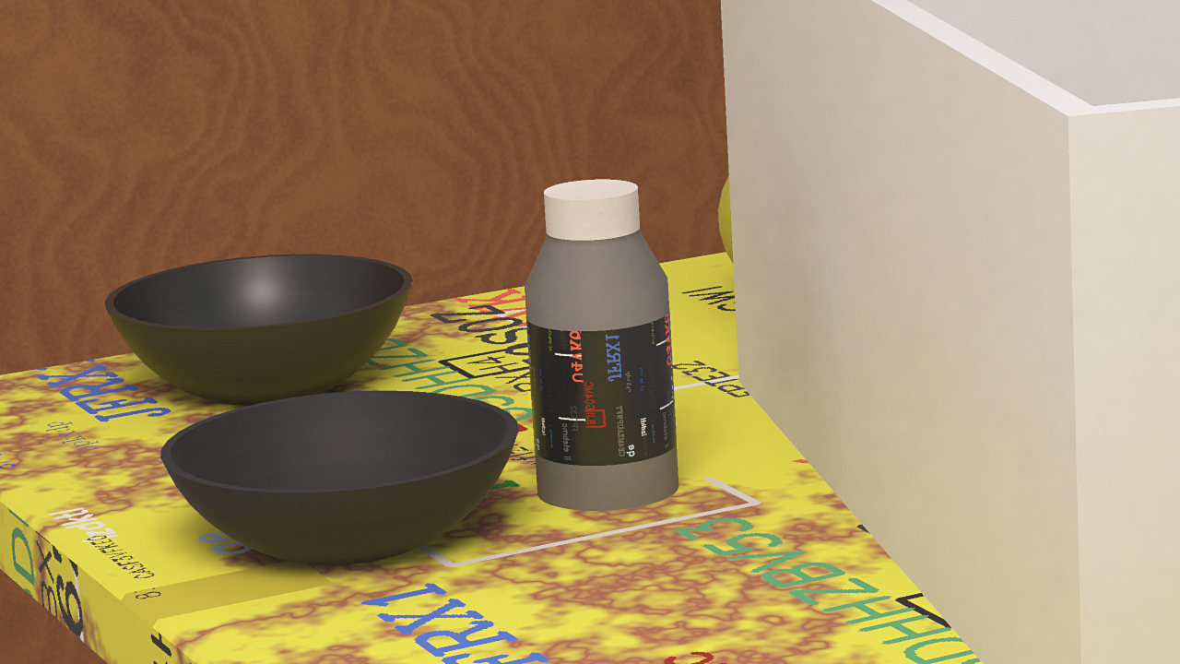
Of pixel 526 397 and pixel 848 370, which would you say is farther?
pixel 526 397

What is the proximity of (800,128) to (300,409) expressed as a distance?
0.19m

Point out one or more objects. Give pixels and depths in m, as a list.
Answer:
- bottle [600,354]: 1.132 m

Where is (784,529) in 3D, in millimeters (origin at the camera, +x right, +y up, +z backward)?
(61, -61, -1116)

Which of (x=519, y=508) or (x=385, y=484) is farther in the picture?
(x=519, y=508)

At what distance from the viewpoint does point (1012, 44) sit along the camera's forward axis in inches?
49.76

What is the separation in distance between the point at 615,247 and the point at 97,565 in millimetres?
190

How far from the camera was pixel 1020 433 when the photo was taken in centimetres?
92.9

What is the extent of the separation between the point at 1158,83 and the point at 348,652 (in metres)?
0.41

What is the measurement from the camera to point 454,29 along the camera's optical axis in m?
1.66

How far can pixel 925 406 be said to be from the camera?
102.4cm

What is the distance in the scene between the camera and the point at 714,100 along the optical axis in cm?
172.7

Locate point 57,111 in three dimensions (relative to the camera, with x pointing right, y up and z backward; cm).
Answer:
(-23.5, 9.7, -158.3)

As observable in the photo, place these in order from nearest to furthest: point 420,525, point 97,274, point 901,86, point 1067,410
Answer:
point 1067,410 → point 901,86 → point 420,525 → point 97,274

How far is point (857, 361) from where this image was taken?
110.1 centimetres

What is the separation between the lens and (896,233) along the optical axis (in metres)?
1.04

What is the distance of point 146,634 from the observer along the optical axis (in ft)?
3.52

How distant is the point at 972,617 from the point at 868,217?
136 millimetres
